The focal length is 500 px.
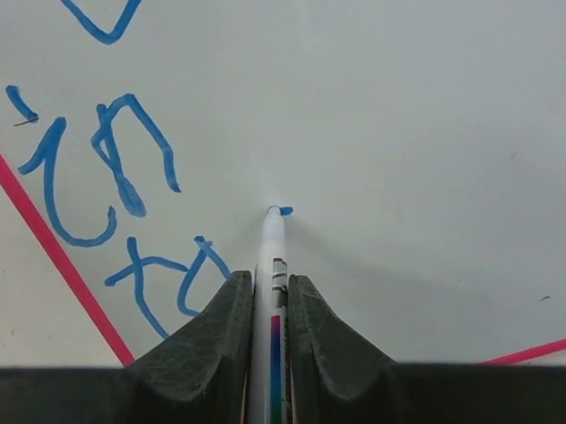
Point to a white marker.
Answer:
(270, 251)

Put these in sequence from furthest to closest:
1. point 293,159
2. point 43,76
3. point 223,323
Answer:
point 293,159 > point 43,76 > point 223,323

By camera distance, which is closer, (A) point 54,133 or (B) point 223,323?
(B) point 223,323

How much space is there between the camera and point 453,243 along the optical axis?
0.196 metres

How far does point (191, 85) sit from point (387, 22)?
0.203 feet

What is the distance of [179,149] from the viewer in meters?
0.164

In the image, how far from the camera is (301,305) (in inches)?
4.41

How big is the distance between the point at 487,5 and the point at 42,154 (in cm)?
14.6

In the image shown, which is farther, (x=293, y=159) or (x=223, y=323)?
(x=293, y=159)

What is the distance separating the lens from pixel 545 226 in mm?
196

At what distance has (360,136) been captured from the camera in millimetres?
168

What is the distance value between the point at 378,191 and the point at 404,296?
0.053 meters

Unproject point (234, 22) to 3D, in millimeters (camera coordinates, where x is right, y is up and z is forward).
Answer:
(-14, 55, 146)

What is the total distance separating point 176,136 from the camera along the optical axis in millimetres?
161

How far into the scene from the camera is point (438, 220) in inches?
7.45

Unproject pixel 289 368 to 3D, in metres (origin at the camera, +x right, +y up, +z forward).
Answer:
(0.001, -0.033, 0.104)

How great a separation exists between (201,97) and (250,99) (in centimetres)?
1.5

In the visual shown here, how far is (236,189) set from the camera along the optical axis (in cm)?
17.3
